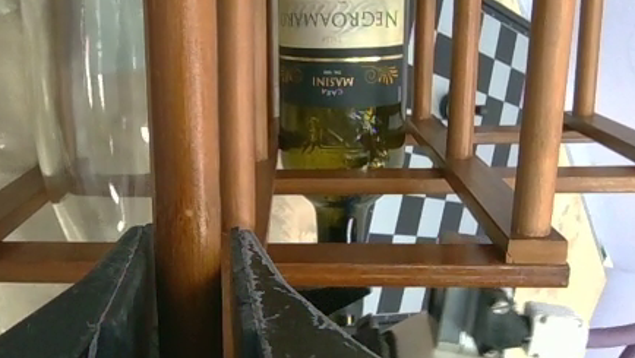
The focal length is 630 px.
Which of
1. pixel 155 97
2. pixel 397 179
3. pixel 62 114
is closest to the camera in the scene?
pixel 155 97

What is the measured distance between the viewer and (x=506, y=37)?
0.642 meters

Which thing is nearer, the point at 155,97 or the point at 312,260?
the point at 155,97

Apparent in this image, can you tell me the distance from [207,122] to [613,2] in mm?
664

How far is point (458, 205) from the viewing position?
2.067ft

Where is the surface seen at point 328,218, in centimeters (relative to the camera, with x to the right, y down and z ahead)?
(0.5, 2.3, 38.8)

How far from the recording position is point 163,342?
4.78 inches

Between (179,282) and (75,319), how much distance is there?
0.101 feet

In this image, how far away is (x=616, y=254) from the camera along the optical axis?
105.0cm

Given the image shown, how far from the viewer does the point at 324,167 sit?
0.357 metres

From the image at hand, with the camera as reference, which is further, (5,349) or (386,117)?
(386,117)

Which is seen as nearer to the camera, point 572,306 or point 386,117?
point 386,117

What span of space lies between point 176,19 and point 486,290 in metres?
0.190

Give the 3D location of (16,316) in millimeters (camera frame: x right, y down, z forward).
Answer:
(-167, 77, 336)

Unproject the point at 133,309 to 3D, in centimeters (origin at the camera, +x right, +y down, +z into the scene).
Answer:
(-2.7, 1.9, 9.2)

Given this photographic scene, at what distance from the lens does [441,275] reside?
227 mm

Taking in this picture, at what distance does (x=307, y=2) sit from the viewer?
1.092 feet

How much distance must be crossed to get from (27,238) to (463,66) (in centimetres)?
24.2

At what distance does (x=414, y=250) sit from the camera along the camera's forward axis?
235 mm

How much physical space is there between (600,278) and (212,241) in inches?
41.25

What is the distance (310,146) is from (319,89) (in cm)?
3.3

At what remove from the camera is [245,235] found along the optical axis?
5.13 inches

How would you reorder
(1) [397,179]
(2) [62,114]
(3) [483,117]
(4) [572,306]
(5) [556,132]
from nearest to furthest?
(5) [556,132] < (2) [62,114] < (1) [397,179] < (3) [483,117] < (4) [572,306]
